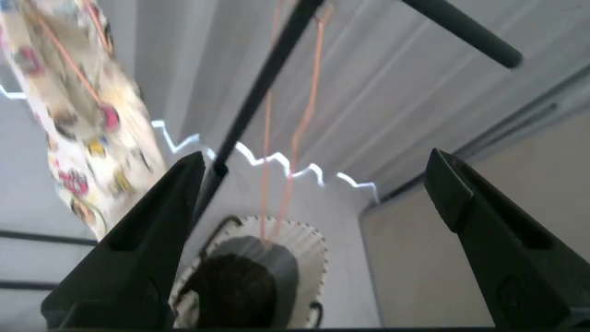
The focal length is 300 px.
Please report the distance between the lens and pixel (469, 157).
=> Roughly 50.4 inches from the viewpoint.
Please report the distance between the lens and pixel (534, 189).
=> Roughly 39.7 inches from the viewpoint.
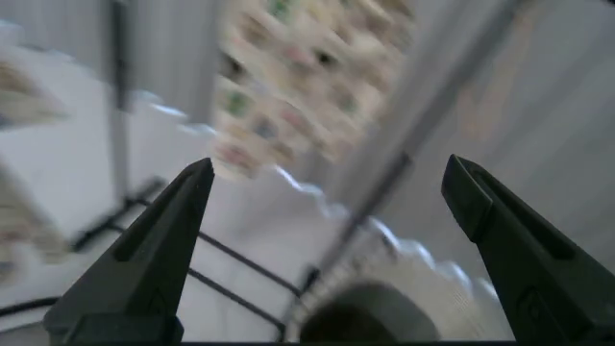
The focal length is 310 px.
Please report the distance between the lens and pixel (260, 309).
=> Roughly 40.9 inches from the viewpoint.
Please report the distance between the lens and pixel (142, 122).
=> Roughly 58.6 inches from the viewpoint.
